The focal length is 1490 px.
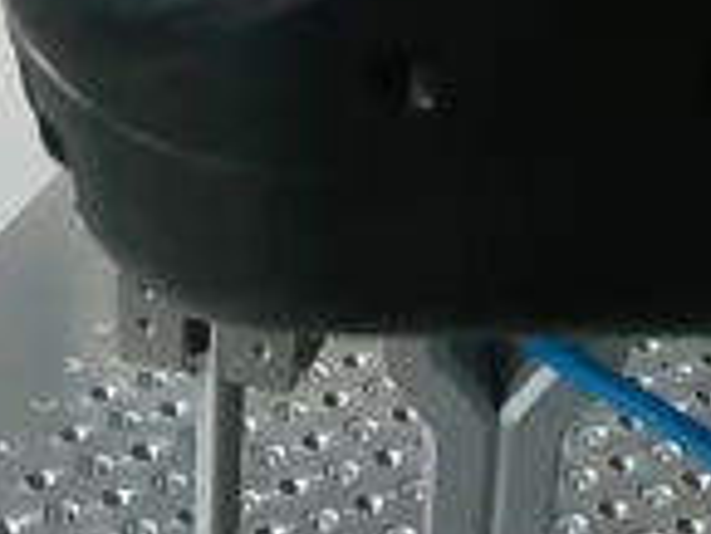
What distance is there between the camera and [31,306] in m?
0.436

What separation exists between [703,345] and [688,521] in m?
0.084

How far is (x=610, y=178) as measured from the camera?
8.6cm

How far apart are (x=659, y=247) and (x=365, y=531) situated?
0.281 m

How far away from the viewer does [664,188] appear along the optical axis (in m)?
0.087

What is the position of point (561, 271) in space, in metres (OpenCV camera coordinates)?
(0.013, 0.000, 0.091)

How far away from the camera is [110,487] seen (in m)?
0.370

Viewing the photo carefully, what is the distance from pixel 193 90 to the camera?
0.083m

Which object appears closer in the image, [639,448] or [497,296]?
[497,296]

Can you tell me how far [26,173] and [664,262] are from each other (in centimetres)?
140.9

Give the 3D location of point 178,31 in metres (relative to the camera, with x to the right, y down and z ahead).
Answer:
(-0.009, -0.012, 0.081)

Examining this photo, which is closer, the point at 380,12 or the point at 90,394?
the point at 380,12

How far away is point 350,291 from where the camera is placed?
3.65 inches

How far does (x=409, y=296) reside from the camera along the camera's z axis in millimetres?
93

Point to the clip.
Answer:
[468,482]

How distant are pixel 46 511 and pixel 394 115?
0.975 ft

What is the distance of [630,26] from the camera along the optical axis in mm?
79
